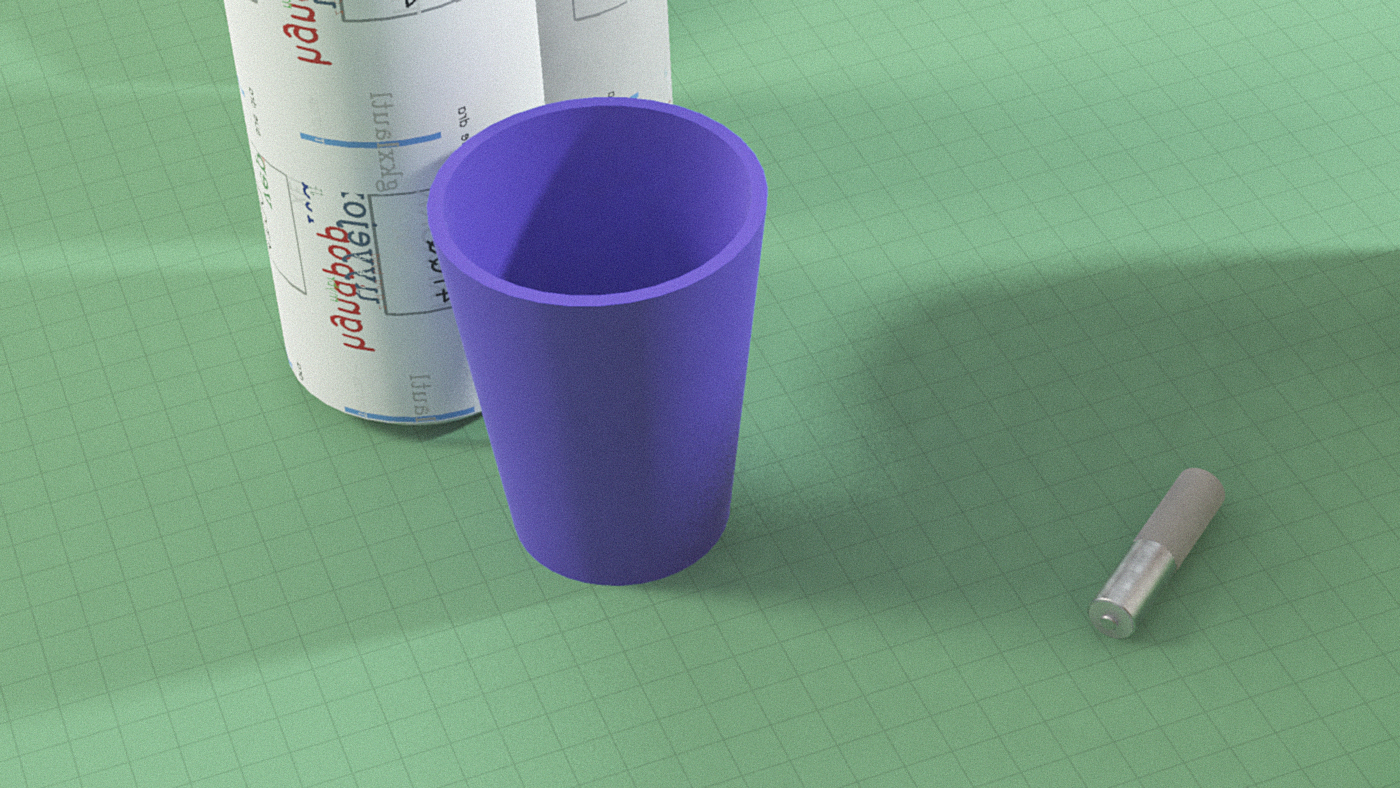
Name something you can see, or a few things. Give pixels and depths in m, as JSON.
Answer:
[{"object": "cup", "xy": [609, 371], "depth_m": 0.536}]

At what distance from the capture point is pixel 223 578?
1.938 ft

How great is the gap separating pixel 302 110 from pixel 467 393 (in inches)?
3.13

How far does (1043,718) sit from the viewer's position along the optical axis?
1.815 ft

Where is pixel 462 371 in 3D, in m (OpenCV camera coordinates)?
(-0.051, -0.005, 0.608)

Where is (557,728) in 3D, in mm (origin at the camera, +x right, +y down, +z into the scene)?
(-28, 65, 556)

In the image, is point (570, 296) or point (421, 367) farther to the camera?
point (421, 367)

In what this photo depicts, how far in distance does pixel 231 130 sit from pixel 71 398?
102 millimetres

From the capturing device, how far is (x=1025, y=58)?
719 mm

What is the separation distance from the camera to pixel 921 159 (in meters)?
0.69

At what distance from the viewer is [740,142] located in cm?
55.8

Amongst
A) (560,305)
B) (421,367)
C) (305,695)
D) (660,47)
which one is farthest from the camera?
(660,47)

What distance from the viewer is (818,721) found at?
555 millimetres

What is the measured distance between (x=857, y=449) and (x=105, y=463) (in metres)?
0.16

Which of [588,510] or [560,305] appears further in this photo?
[588,510]

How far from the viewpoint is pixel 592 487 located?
56.1 cm

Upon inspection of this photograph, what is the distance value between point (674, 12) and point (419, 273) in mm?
177

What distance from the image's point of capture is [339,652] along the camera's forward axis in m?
0.57
